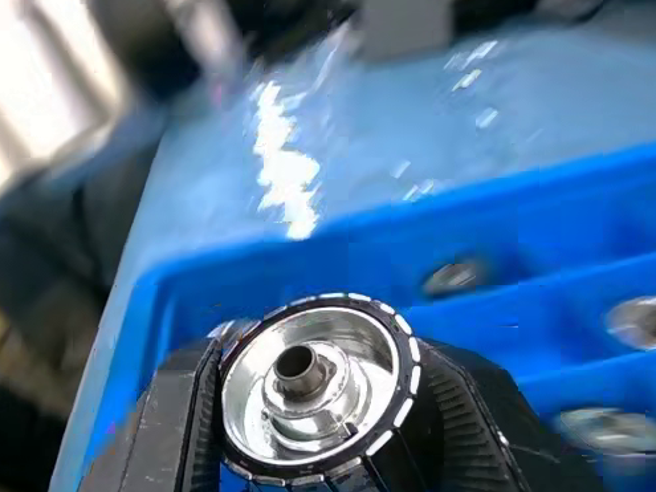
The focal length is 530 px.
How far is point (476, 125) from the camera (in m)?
0.432
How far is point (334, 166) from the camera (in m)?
0.439
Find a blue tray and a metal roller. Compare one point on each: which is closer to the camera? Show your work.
Blue tray: at (536, 325), depth ≈ 19.3 cm
Metal roller: at (321, 386), depth ≈ 8.0 cm
Comparison: 8.0 < 19.3
Answer: metal roller
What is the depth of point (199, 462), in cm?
7.0
